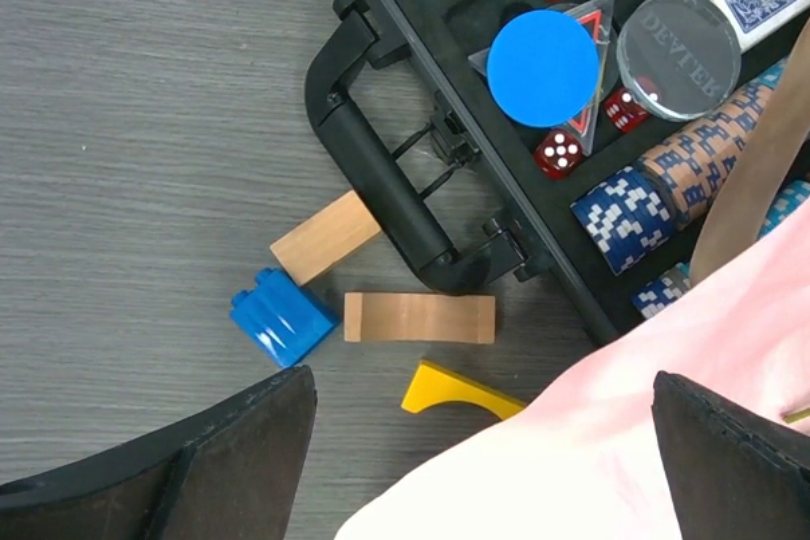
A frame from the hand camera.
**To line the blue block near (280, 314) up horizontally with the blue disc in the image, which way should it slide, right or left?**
Right.

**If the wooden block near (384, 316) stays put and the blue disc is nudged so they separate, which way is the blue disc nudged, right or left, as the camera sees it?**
Right.

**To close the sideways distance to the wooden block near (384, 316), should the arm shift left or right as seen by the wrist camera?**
Left.

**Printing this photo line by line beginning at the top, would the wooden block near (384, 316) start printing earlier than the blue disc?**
No.

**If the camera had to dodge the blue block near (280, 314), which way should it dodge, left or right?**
Right.

